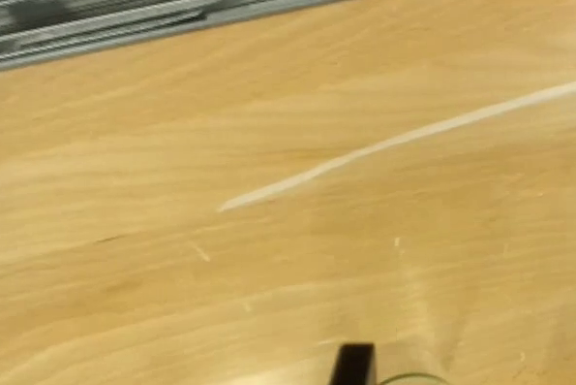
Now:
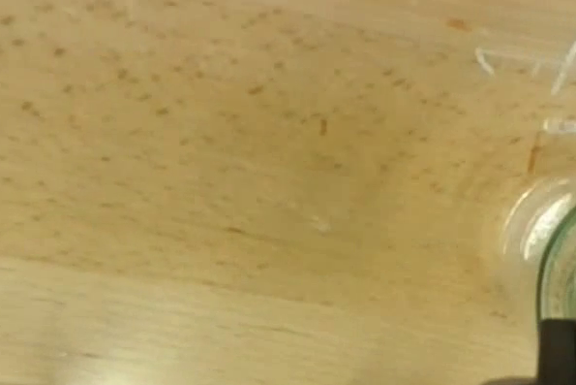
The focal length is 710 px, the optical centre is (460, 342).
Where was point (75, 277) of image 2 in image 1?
out of view
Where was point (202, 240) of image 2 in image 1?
out of view
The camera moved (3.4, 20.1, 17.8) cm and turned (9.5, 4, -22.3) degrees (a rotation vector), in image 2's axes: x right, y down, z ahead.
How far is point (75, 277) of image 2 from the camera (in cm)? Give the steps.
Match in image 1: out of view, so can't triangulate
Depth by eye: about 24.3 cm
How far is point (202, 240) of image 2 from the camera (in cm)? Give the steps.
Match in image 1: out of view, so can't triangulate
Depth by eye: about 24.4 cm
